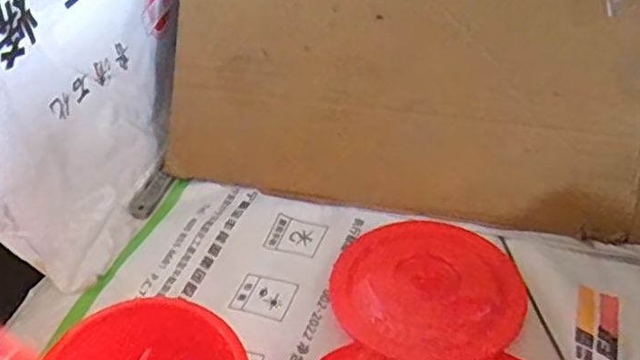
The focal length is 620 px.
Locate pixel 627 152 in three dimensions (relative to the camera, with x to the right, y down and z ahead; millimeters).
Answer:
(426, -39, 872)

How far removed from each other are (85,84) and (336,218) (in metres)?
0.41

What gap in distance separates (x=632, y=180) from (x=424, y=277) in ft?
1.07

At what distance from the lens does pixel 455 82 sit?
90.3 centimetres

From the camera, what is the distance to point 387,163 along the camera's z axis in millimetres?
964

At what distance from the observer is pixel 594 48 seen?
0.86 meters

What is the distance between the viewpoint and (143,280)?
2.816 ft

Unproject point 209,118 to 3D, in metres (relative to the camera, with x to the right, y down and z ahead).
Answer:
(-0.181, -0.100, 1.001)

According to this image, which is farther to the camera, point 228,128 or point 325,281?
point 228,128

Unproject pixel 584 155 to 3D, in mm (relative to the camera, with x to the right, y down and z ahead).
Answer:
(370, -34, 881)

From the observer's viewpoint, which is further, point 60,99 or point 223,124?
point 223,124

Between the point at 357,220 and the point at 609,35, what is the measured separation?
428mm

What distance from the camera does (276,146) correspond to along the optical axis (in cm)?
99.0

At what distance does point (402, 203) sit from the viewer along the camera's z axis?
976 mm

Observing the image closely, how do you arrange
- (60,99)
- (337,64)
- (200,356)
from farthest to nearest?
(337,64) → (60,99) → (200,356)

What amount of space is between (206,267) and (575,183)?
0.54 metres

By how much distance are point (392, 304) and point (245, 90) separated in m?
0.41

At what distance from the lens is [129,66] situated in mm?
939

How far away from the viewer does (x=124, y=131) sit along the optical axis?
3.132 ft

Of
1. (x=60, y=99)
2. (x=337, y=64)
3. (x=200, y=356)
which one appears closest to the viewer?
(x=200, y=356)

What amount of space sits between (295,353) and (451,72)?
0.46m

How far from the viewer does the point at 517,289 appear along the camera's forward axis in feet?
2.72
